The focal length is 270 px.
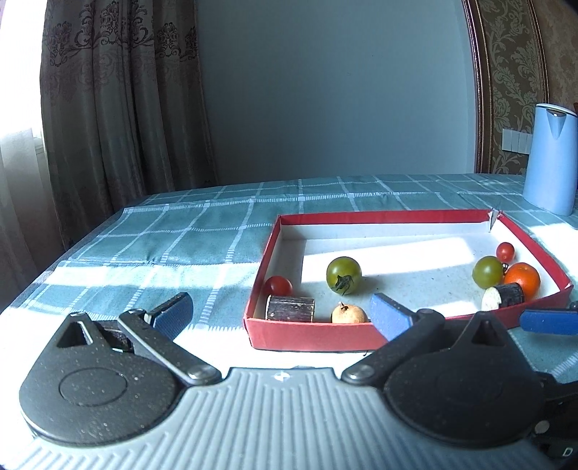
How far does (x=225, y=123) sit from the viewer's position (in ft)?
3.940

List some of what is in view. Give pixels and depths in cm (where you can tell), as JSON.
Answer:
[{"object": "pale blue kettle", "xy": [551, 159]}, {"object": "red tray", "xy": [318, 327], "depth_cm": 16.8}, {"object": "tan longan", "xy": [348, 314], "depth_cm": 18.3}]

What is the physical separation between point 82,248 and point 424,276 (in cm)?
50.9

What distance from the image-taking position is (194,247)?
35.0 centimetres

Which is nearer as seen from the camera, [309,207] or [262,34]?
[309,207]

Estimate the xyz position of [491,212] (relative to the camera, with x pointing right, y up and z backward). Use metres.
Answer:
(0.298, 0.024, -0.299)

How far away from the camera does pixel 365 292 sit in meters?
0.238

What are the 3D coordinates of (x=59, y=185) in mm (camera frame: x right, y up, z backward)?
(-631, 124, -560)

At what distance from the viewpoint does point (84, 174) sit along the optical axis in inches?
26.77

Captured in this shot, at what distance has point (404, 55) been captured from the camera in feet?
2.793

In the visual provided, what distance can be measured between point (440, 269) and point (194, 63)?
1.320 metres

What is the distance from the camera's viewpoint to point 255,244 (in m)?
0.343

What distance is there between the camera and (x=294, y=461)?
0.115ft

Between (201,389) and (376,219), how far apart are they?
0.311m

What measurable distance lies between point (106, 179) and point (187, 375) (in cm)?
88.1

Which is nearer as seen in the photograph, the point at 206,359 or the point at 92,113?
the point at 206,359

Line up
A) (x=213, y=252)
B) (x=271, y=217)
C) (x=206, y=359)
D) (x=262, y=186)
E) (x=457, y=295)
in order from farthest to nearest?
(x=262, y=186), (x=271, y=217), (x=213, y=252), (x=457, y=295), (x=206, y=359)

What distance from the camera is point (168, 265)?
0.315m
